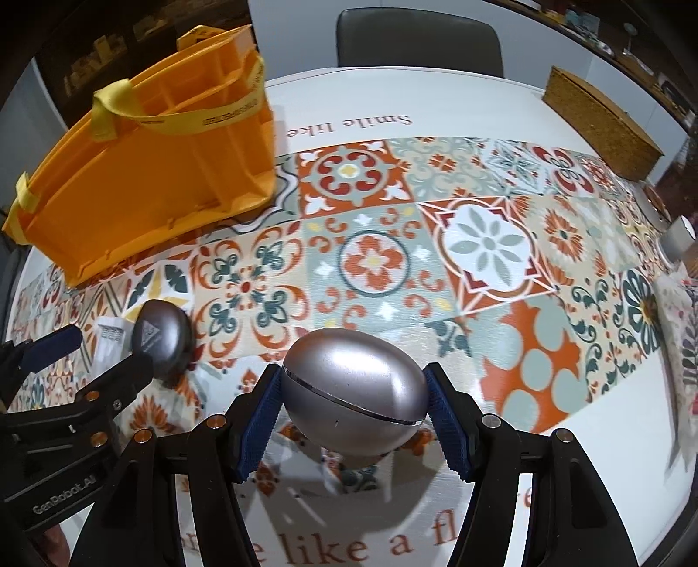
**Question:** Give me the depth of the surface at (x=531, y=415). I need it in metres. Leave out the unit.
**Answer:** 0.135

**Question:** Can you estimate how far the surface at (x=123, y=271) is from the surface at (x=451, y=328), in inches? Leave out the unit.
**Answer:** 11.9

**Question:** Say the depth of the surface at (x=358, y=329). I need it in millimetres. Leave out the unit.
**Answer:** 166

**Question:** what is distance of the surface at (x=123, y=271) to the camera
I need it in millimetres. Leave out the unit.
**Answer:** 199

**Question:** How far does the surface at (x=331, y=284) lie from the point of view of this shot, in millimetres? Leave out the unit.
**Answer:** 179

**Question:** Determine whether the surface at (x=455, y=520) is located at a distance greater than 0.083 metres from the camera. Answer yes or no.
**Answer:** Yes

